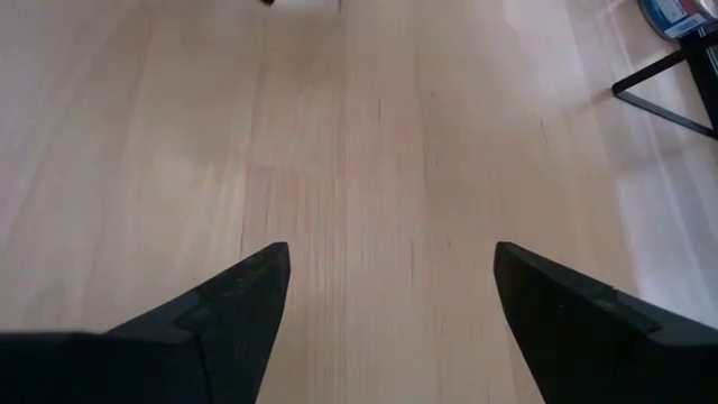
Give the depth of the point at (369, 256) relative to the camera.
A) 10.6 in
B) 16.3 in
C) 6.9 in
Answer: C
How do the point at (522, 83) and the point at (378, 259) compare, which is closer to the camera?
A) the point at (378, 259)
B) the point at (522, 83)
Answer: A
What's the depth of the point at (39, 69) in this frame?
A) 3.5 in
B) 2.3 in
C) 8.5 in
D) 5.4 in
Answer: D
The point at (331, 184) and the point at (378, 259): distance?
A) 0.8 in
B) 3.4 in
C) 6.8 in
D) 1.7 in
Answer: D
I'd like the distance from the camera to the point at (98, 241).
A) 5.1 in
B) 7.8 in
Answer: A
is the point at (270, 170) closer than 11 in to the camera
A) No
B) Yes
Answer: B
